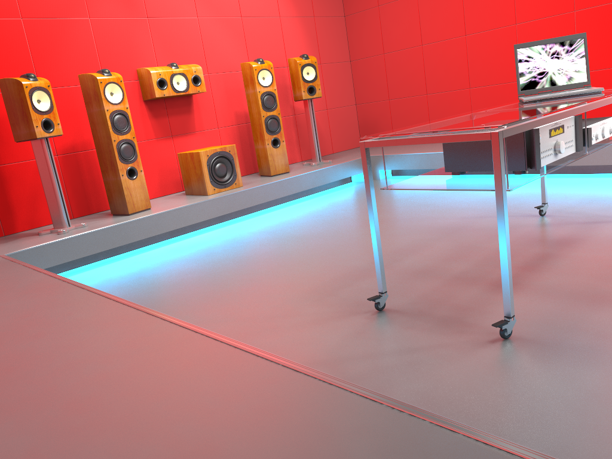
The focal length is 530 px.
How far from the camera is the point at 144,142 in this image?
4.54 meters

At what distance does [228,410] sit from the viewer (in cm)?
110

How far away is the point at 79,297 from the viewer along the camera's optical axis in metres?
2.05

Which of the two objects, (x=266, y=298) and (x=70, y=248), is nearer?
(x=266, y=298)

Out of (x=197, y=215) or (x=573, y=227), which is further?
(x=197, y=215)

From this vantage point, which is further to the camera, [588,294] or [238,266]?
[238,266]

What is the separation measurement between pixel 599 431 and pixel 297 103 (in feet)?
16.0

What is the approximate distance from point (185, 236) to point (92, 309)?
2.21 meters

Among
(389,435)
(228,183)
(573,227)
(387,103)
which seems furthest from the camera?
(387,103)

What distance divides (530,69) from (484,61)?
2523 millimetres

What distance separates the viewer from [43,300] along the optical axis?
2.09 meters

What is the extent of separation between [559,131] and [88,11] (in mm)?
3676

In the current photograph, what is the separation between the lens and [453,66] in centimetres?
529

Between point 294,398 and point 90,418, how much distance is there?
45cm

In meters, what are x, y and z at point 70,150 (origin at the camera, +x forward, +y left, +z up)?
(4.12, 1.83, 0.61)

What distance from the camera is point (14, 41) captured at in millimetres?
3810

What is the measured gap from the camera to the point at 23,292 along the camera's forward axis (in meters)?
2.26

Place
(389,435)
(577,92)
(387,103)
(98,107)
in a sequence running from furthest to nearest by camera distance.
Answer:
(387,103)
(98,107)
(577,92)
(389,435)

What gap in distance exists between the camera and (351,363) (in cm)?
174

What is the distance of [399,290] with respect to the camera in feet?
7.57

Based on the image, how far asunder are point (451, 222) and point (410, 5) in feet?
10.3

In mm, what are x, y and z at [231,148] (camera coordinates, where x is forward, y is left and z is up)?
(4414, 620, 674)

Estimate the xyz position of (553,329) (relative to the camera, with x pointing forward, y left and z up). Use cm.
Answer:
(175, -82, -33)
